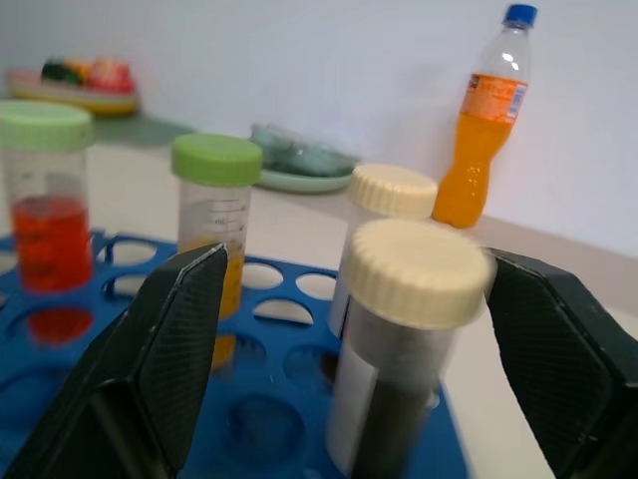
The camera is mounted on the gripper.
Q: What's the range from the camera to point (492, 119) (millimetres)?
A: 437 mm from the camera.
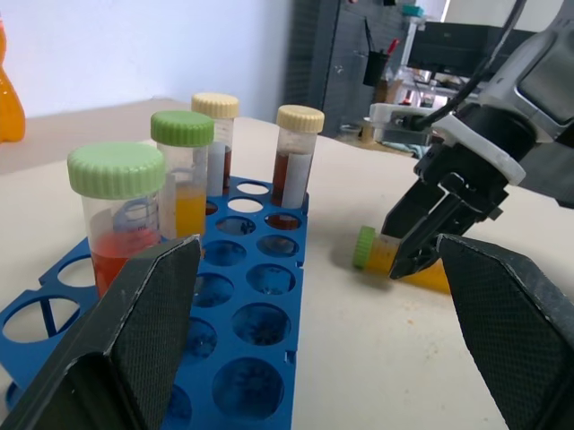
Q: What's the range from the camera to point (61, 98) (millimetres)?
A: 583 mm from the camera.
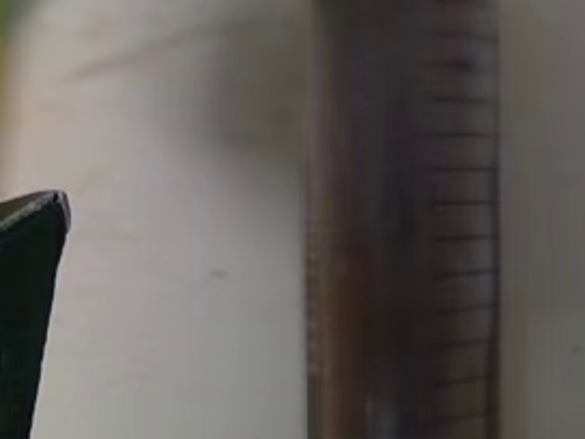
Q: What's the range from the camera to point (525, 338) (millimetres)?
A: 121 mm from the camera.
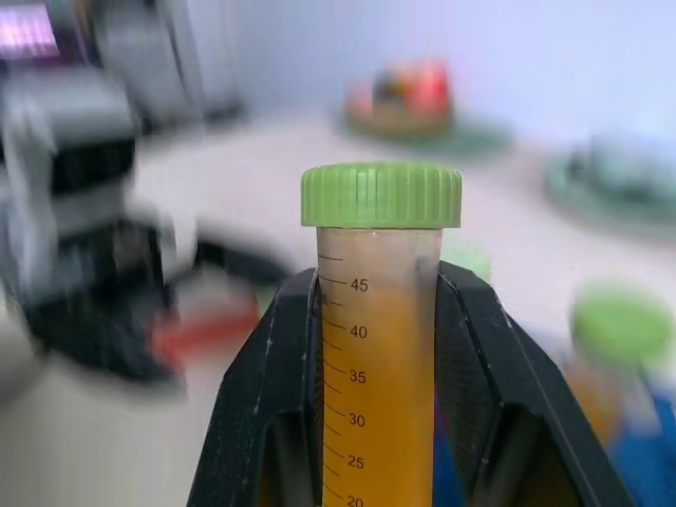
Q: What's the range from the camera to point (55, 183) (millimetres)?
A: 166 mm from the camera.
